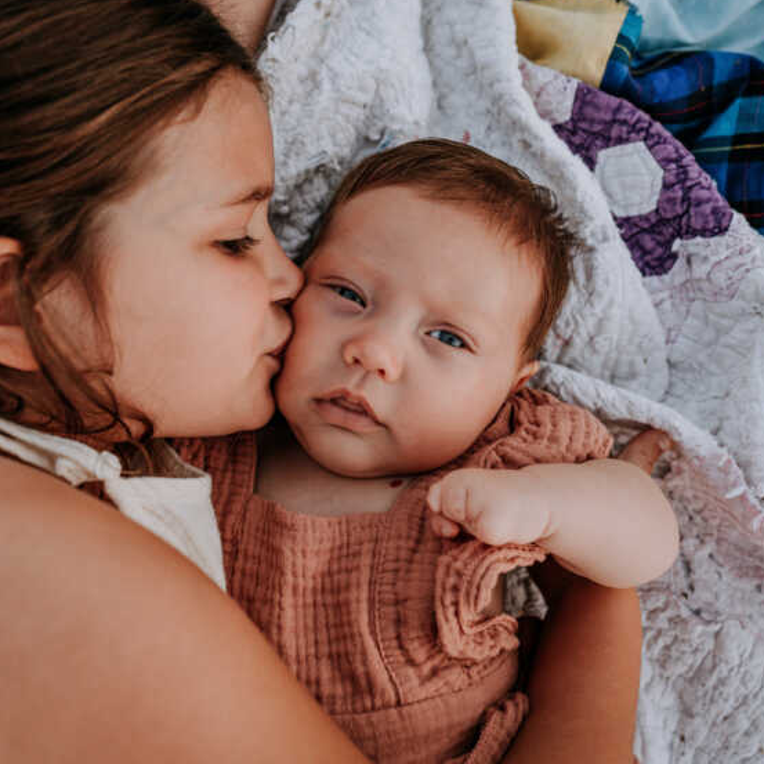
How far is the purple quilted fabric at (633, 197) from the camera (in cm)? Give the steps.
Opposite edges: (524, 60), (660, 275)
Real size: about 12.0 cm
Size in the image = sqrt((660 - 524)^2 + (275 - 60)^2) = 254 px
Focal length: about 1420 px
Depth = focal length * real size / size in the image = 1420 * 12.0 / 254 = 67.1 cm
